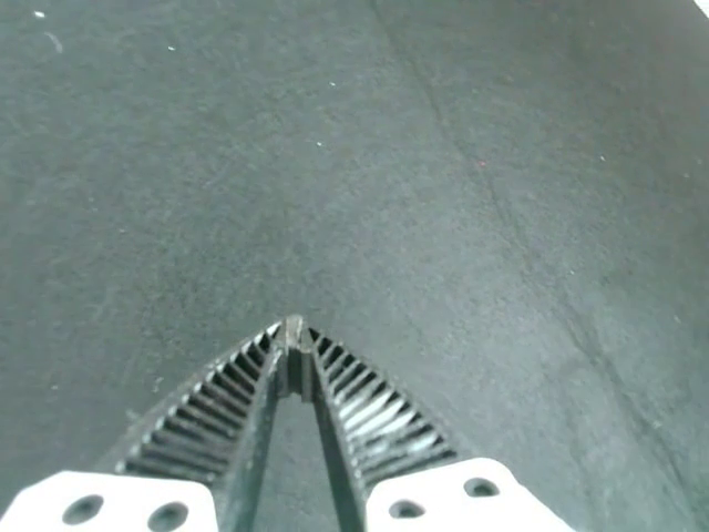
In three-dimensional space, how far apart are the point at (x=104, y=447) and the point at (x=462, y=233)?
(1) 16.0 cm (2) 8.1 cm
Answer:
(1) 16.0 cm
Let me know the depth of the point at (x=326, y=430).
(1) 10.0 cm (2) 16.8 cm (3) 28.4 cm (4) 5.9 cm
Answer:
(1) 10.0 cm
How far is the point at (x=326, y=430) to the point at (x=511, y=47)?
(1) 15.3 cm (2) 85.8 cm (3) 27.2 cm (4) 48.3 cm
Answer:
(3) 27.2 cm
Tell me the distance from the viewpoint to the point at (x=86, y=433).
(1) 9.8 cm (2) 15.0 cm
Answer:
(2) 15.0 cm
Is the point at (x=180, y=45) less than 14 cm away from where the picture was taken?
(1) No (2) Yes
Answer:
(1) No
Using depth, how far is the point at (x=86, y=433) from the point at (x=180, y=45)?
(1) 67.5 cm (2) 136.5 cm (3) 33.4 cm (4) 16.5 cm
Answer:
(4) 16.5 cm
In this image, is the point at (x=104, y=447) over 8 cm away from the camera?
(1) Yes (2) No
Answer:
(1) Yes
